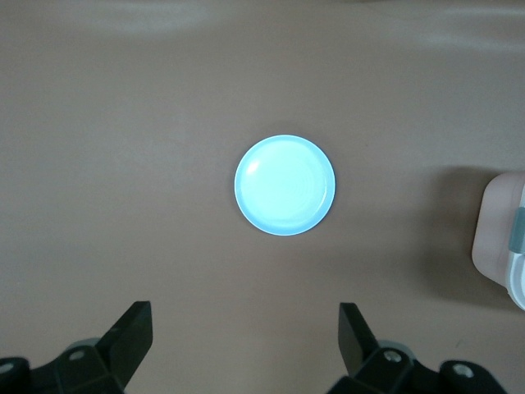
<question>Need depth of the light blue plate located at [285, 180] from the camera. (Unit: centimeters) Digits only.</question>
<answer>60.2</answer>
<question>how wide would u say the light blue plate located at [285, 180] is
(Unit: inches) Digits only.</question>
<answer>7.4</answer>
